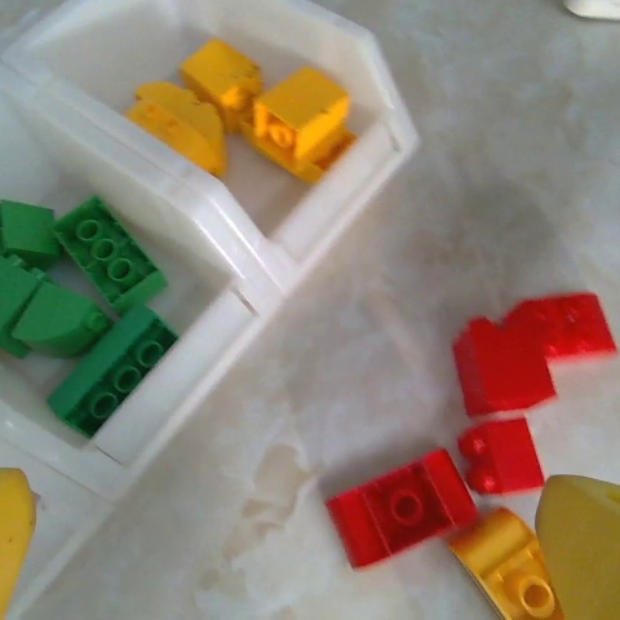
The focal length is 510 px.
If the robot picked up the yellow brick @ (x=220, y=74), it would carry it to the red lego @ (x=419, y=503) by moving it to the right in the frame.
Relative to the green brick @ (x=97, y=242), the gripper is on the right.
Looking at the image, the red lego @ (x=419, y=503) is positioned relative to the yellow brick @ (x=220, y=74) in this vertical direction: down.
